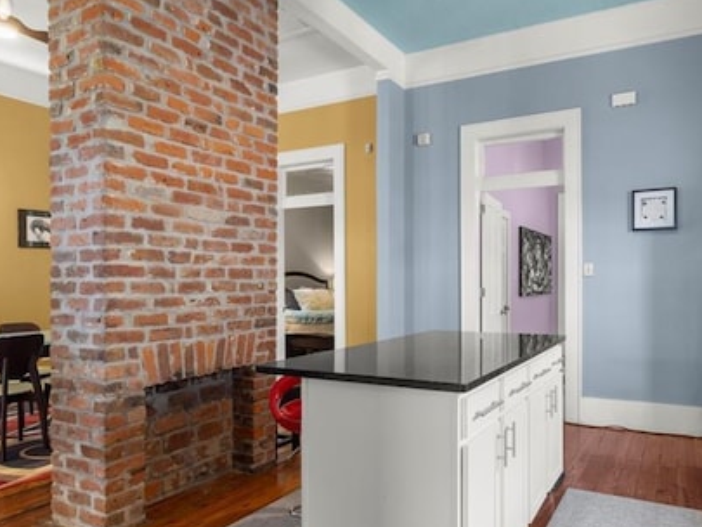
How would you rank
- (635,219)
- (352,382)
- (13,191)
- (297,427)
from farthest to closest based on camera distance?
(13,191) → (635,219) → (297,427) → (352,382)

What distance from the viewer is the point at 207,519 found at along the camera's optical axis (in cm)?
267

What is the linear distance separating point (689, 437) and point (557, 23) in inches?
133

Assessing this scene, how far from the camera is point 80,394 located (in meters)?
2.59

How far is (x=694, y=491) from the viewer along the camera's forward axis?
108 inches

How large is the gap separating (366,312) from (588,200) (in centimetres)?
231

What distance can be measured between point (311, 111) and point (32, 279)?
3374mm

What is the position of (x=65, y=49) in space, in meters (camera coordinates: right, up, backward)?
(-1.30, 0.98, -2.68)

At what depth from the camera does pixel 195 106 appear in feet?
9.65

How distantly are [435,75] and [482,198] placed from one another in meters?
1.20

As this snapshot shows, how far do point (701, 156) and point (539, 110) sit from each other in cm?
128

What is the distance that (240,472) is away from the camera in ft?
10.8

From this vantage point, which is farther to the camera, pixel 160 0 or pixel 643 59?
pixel 643 59

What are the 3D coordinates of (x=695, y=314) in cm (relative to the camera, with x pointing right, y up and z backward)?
(253, -37, -372)

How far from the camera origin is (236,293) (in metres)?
3.15

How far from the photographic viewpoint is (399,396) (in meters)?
1.70

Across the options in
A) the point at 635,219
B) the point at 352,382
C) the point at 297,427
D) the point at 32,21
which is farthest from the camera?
the point at 32,21

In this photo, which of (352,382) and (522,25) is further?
(522,25)

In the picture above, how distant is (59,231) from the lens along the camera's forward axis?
2693 millimetres

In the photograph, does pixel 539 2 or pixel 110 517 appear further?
pixel 539 2

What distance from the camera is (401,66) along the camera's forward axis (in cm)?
505

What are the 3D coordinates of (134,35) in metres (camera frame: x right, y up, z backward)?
(-0.99, 1.05, -2.66)

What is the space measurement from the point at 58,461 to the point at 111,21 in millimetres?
2034
